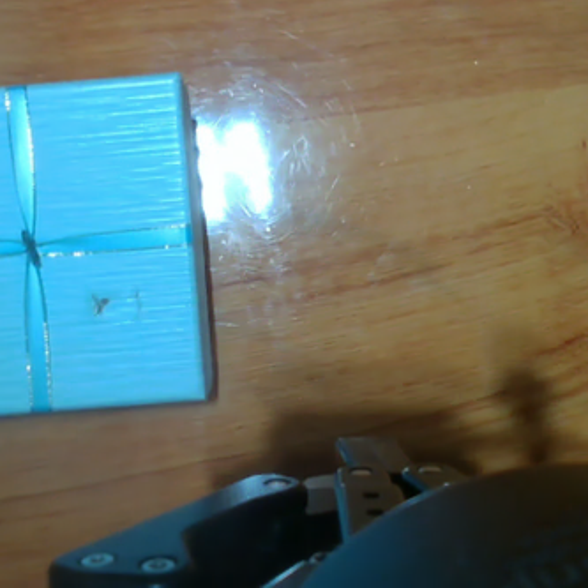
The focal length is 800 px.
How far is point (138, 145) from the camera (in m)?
0.36
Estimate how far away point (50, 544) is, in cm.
44.3
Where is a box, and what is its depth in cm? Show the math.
Position in the image: (36, 241)
Edge pixels: (24, 87), (49, 409)
Size in pixels = √((49 − 24)² + (409 − 87)²) = 323 px
Physical size ≈ 14.7 cm
Depth = focal length × physical size ÷ size in pixels = 800 × 14.7 ÷ 323 = 36.4 cm
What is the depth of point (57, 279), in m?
0.36
